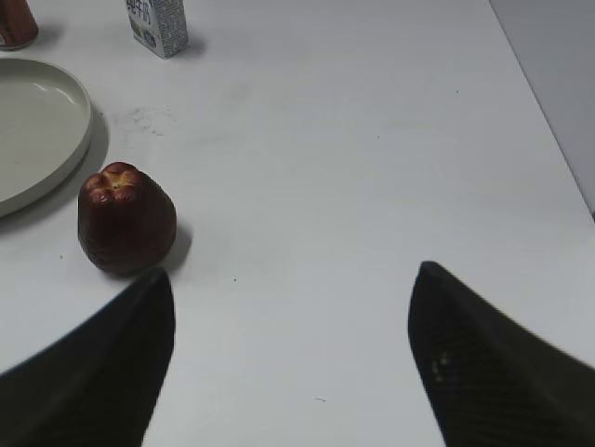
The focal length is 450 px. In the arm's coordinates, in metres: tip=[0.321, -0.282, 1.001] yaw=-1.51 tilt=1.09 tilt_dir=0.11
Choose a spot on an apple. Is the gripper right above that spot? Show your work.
Apple: pixel (125, 221)
Where the gripper would land: below the image
Error right in the image: about -0.126 m
Error up in the image: about 0.135 m
Image right, in the arm's axes = (cos(yaw), sin(yaw)) = (cos(-1.51), sin(-1.51)) = (0.061, -0.998)
Image up, in the arm's axes = (-sin(yaw), cos(yaw)) = (0.998, 0.061)
Move = error right * image right + error up * image up = -0.126 * (0.061, -0.998) + 0.135 * (0.998, 0.061) = (0.127, 0.134) m
New position = tip + move = (0.321, -0.282) + (0.127, 0.134) = (0.448, -0.148) m
Length of the move = sqrt(0.127^2 + 0.134^2) = 0.185 m
Lined up (within 0.02 m)? 0.185 >= 0.02, so no
